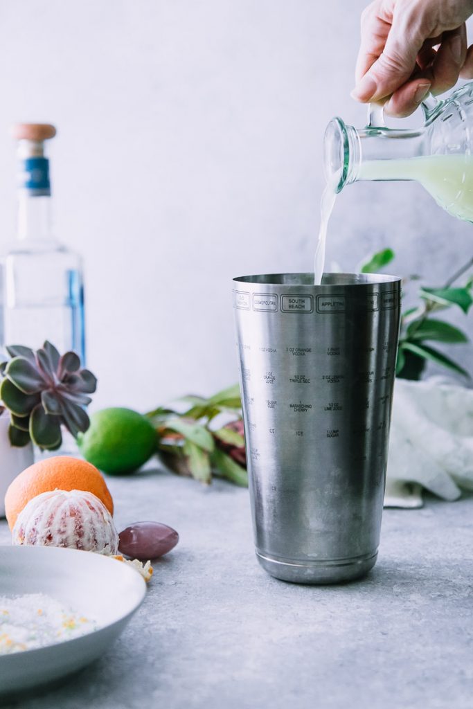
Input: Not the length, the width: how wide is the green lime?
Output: ~0.05 meters
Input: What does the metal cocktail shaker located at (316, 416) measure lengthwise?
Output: ~0.18 meters
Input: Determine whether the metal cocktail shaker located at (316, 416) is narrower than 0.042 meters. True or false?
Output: false
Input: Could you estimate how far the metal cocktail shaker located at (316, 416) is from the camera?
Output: ~0.76 meters
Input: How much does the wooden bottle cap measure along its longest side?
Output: ~0.04 meters
